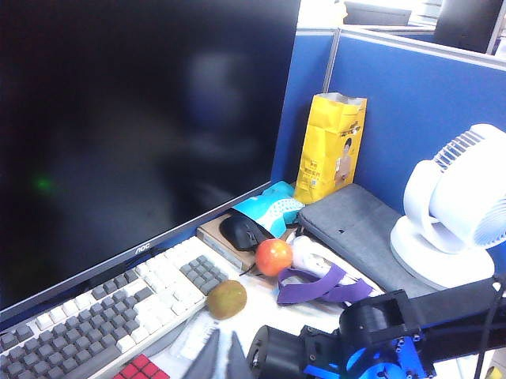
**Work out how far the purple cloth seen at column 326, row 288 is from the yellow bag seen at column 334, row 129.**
Around 37.7 cm

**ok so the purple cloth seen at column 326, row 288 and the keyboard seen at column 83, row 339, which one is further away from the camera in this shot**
The purple cloth

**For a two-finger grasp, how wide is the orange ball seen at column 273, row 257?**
Around 7.3 cm

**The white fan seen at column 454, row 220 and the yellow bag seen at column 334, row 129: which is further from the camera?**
The yellow bag

